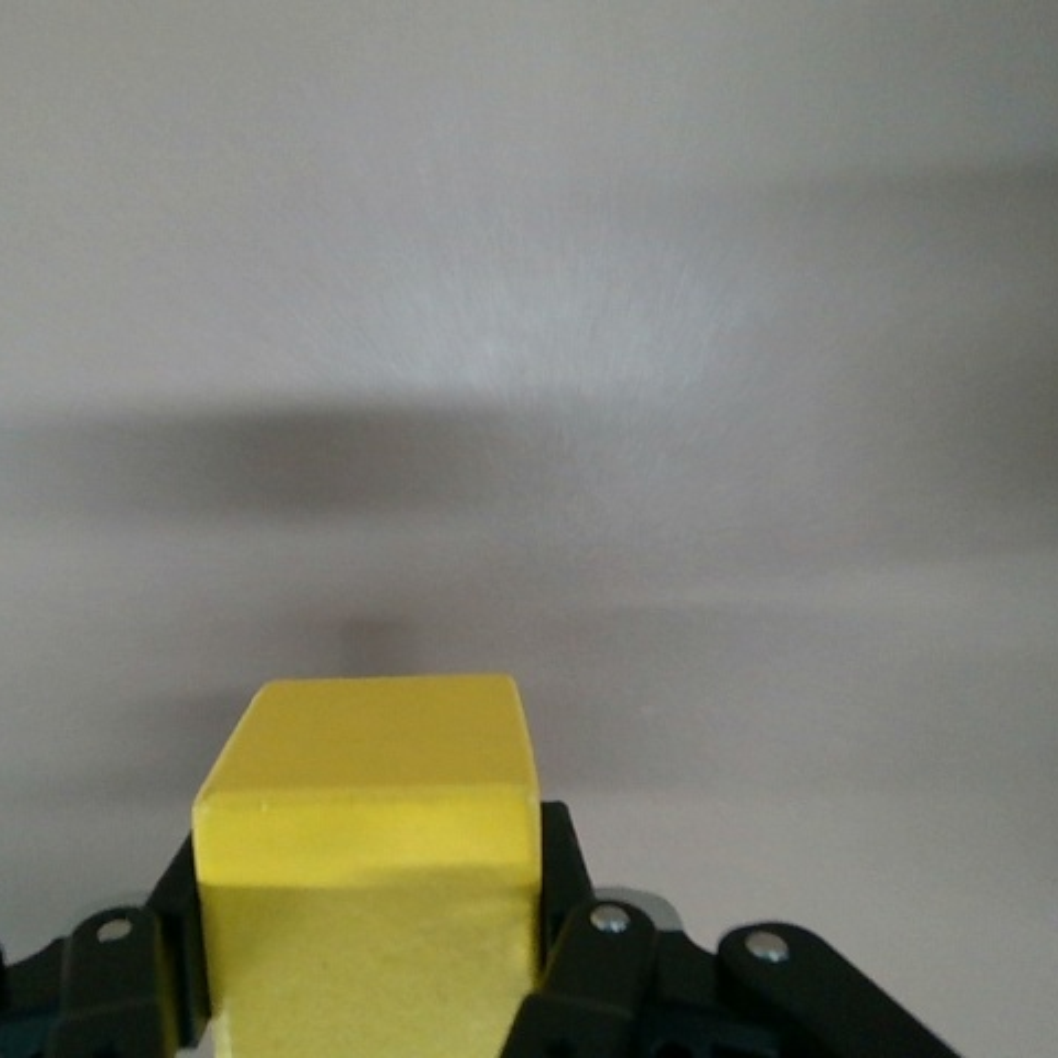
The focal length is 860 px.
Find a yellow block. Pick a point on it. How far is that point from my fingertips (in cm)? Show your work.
Where the fingertips would meet: pixel (385, 843), depth ≈ 16.4 cm
Yellow block: pixel (364, 816), depth ≈ 12.6 cm
Ahead = object depth - fingertip depth = 12.6 - 16.4 = -3.8 cm
Right of the fingertips ≈ -0.1 cm
Down from the fingertips ≈ -1.8 cm
Straight-line distance = √(ahead² + right² + down²) = √((-3.8)² + (-0.1)² + (-1.8)²) = 4.2 cm
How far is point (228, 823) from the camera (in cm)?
12.5
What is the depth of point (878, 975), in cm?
24.8
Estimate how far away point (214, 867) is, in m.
0.125
